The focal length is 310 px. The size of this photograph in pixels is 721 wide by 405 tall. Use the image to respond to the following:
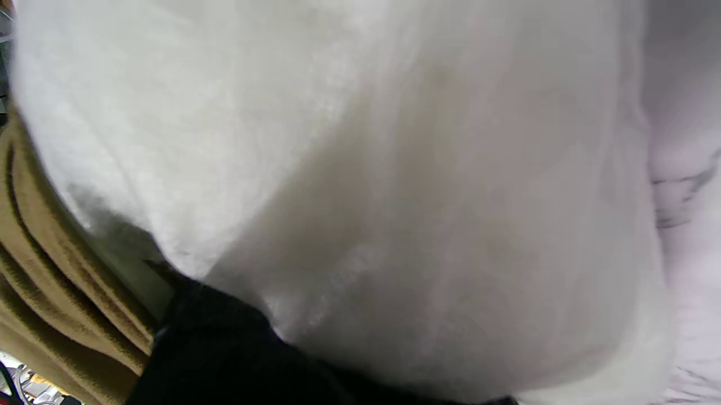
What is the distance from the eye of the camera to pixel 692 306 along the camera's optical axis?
0.13 m

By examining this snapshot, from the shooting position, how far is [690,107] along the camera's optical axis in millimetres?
87

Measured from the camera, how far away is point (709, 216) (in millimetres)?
104

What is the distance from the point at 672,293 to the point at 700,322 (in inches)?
0.88

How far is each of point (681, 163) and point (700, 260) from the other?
1.87 inches

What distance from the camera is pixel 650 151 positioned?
90mm

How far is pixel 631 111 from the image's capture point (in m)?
0.08

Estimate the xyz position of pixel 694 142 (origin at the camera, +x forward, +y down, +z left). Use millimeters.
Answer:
(92, -23, -104)

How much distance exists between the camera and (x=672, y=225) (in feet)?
0.36

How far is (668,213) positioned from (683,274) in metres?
0.04

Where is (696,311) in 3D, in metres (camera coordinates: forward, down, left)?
(0.131, 0.042, -0.150)

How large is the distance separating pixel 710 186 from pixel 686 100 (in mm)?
34

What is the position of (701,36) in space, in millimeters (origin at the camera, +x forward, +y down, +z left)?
(77, -46, -89)

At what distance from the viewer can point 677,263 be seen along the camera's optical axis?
120 millimetres

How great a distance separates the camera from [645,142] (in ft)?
0.28

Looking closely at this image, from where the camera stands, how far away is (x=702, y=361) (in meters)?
0.15
